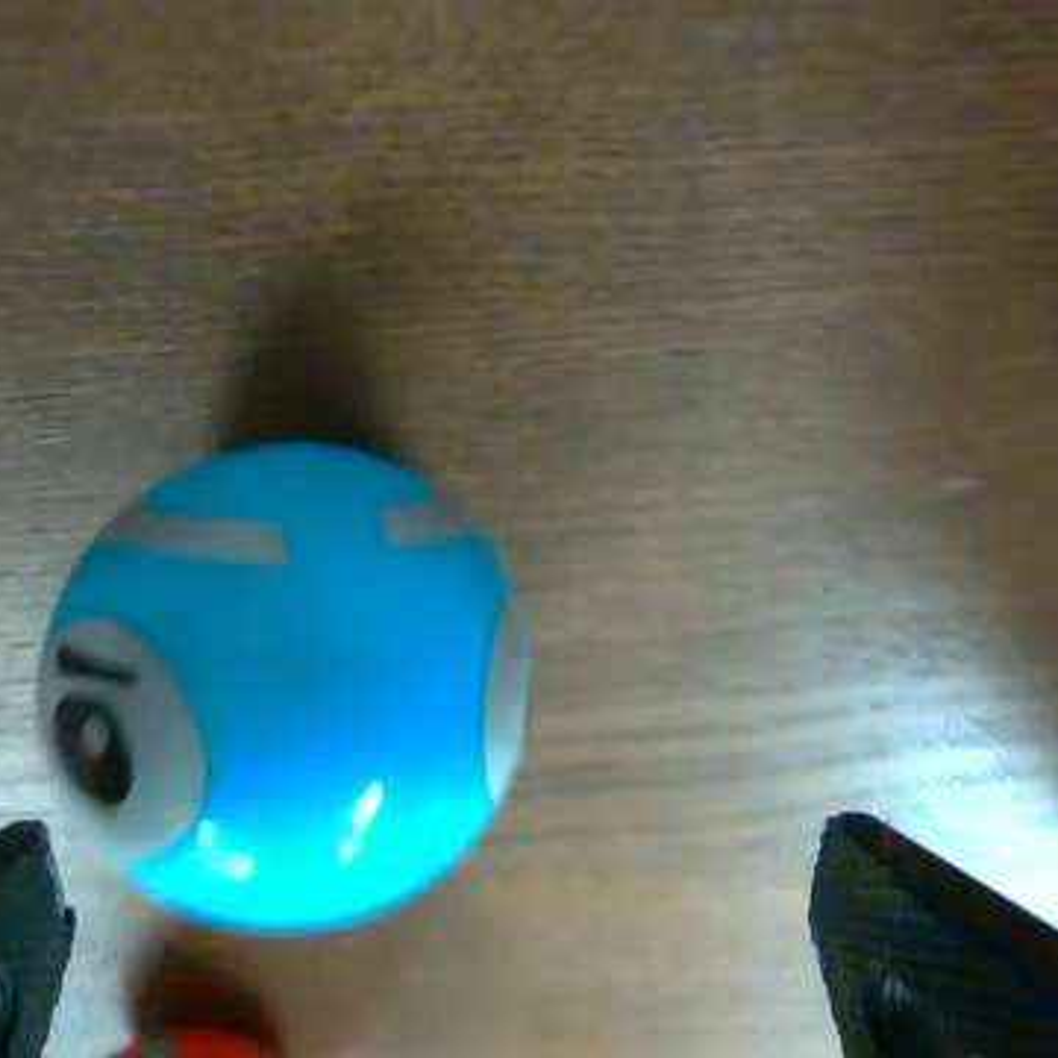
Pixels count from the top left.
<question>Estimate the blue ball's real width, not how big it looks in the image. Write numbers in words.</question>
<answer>five centimetres</answer>
